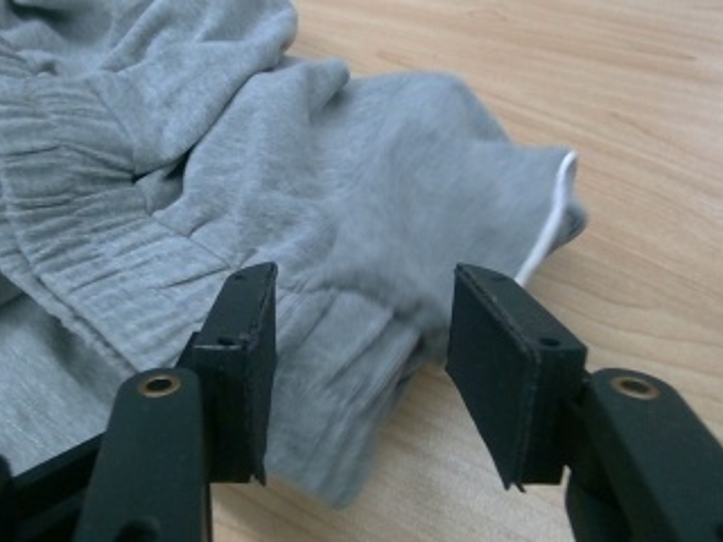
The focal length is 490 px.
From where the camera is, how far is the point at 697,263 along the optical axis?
18.6 centimetres

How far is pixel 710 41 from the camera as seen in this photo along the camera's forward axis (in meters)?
0.259

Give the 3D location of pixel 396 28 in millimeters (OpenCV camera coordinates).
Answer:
(19, -134, 272)

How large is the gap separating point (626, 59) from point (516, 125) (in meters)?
0.077

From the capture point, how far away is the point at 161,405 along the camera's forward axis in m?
0.063

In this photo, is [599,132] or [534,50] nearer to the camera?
[599,132]

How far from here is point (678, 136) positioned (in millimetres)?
222

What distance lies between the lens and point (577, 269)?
185 millimetres

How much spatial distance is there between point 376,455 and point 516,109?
0.169 m

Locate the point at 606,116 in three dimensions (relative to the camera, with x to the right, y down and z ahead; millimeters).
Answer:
(110, -70, 229)

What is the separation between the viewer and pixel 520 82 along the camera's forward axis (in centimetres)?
24.4

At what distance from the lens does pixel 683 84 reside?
0.791 feet

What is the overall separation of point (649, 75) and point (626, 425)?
9.37 inches

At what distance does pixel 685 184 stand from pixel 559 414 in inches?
6.99

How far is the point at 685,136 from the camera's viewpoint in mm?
222

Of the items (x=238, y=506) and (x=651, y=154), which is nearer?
(x=238, y=506)

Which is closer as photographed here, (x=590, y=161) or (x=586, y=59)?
(x=590, y=161)

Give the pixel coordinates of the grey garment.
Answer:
[184, 193]
